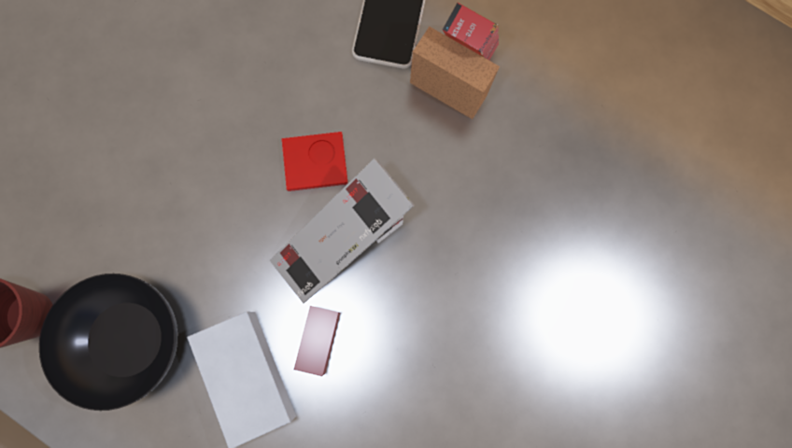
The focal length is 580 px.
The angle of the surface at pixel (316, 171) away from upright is 90 deg.
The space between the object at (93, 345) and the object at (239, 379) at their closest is 0.012 meters.
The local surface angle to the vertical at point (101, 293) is 46 deg.
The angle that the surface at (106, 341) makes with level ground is 0 deg.
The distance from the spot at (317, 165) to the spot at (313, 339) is 0.208 meters.
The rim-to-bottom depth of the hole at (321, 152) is 0.004 meters.
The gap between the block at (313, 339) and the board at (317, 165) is 0.142 meters.
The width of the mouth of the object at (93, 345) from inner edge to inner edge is 0.145 meters.
